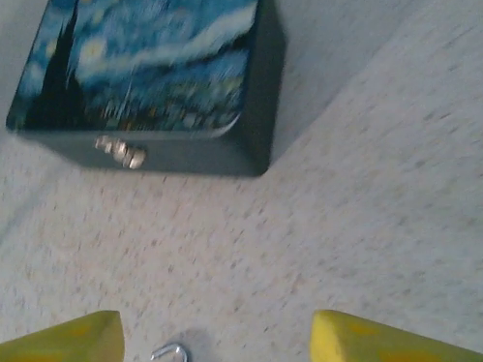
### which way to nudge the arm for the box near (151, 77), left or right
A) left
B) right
A

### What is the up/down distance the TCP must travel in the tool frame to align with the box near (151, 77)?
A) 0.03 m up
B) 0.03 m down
A

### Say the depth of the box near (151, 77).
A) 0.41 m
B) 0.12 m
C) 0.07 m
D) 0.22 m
D

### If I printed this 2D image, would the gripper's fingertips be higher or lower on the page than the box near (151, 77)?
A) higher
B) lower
B

